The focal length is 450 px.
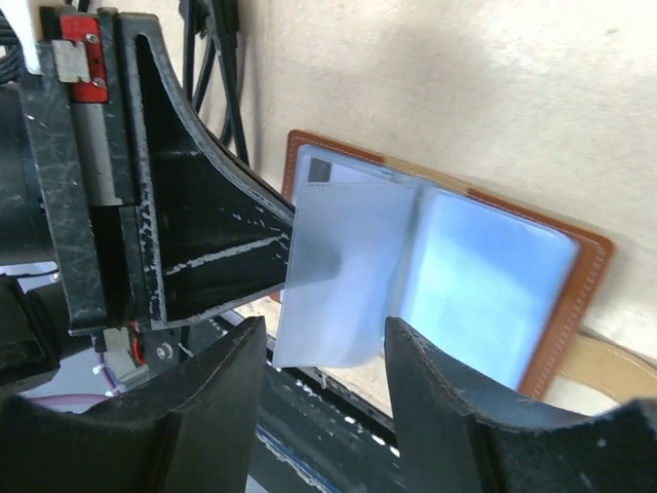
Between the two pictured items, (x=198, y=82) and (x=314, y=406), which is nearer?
(x=198, y=82)

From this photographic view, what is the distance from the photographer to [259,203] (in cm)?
16.4

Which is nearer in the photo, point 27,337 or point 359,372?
point 359,372

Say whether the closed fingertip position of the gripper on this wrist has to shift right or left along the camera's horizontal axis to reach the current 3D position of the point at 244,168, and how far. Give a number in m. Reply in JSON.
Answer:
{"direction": "left", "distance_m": 0.029}

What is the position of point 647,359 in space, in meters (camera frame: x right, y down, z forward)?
(0.120, 0.043, 0.165)

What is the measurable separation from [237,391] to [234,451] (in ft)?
0.041

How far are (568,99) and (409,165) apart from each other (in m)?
0.068

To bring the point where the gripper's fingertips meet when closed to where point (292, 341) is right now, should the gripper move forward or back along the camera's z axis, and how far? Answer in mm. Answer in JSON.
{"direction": "forward", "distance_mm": 40}

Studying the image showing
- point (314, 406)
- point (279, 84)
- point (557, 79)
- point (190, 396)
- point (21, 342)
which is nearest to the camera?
point (190, 396)

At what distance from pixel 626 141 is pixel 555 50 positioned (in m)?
0.040

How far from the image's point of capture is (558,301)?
17.0 cm

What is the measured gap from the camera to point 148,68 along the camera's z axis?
0.402 feet

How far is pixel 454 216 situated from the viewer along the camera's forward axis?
7.36 inches

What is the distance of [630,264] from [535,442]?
0.486 ft

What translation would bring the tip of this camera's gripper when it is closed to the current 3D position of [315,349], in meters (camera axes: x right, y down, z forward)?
(-0.004, 0.016, 0.042)

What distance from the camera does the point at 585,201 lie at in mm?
165

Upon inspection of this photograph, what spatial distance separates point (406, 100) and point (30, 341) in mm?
301

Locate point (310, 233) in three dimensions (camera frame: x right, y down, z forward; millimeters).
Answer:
(-7, -5, 173)

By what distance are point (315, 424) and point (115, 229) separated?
19.9 centimetres

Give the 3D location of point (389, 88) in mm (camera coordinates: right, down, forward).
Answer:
(27, -71, 200)

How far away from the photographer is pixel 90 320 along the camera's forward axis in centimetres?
13.4

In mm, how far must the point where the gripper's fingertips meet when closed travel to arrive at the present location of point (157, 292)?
57

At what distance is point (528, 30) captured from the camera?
16.2cm

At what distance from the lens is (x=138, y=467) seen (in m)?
0.051

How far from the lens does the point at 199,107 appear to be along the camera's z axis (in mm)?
255

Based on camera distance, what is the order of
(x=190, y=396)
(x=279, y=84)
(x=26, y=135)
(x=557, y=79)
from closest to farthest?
(x=190, y=396) < (x=26, y=135) < (x=557, y=79) < (x=279, y=84)

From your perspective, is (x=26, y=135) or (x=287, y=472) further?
(x=287, y=472)
